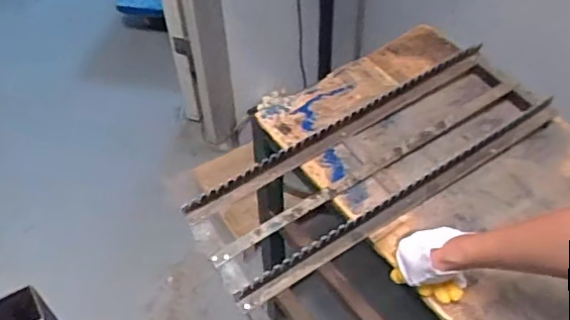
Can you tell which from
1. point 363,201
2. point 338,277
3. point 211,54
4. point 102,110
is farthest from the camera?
point 102,110

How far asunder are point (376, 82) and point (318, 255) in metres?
0.395

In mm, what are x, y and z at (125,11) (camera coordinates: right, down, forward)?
(-639, -595, 2304)

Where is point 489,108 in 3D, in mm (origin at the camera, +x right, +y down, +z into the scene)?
(345, -87, 974)

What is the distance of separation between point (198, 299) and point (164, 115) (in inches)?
31.08

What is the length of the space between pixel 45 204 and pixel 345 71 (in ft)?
4.235

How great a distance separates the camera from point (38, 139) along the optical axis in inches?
79.31

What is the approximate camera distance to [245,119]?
192.4 centimetres

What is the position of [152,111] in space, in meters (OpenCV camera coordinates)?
(-0.486, -0.178, 2.110)

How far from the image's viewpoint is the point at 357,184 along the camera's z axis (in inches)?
34.06

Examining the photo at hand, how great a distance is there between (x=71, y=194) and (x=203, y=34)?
30.17 inches

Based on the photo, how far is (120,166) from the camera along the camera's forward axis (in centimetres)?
202.7

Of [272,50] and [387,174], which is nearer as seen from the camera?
[387,174]

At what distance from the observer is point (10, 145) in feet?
6.482

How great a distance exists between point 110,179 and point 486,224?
1488mm

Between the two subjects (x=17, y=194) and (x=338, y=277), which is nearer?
(x=338, y=277)

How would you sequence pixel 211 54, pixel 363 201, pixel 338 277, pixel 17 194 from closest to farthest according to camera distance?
pixel 363 201 → pixel 338 277 → pixel 211 54 → pixel 17 194

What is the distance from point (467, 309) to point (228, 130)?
132.7 centimetres

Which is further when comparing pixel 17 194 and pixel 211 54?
pixel 17 194

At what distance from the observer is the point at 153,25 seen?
240.0 cm

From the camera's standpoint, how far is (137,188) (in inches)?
79.07

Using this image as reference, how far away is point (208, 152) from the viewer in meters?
1.942

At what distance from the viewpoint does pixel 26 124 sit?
2.039 meters
